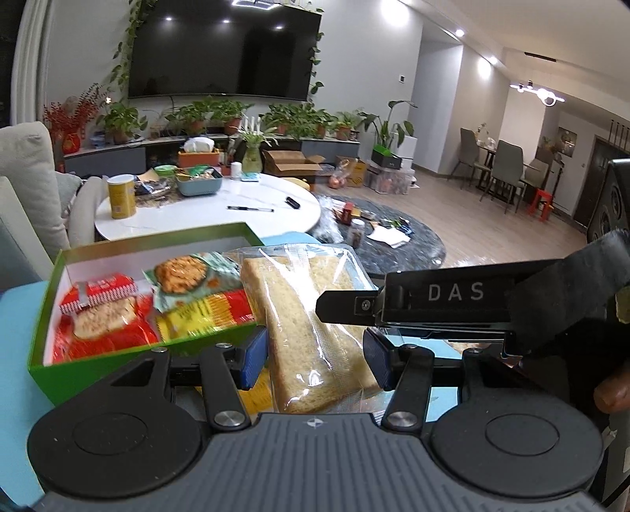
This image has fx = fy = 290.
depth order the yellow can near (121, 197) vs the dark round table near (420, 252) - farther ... The dark round table
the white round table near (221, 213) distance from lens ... 82.3 cm
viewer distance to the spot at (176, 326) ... 26.8 cm
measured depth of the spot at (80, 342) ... 18.8 cm
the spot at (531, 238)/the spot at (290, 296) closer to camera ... The spot at (290, 296)
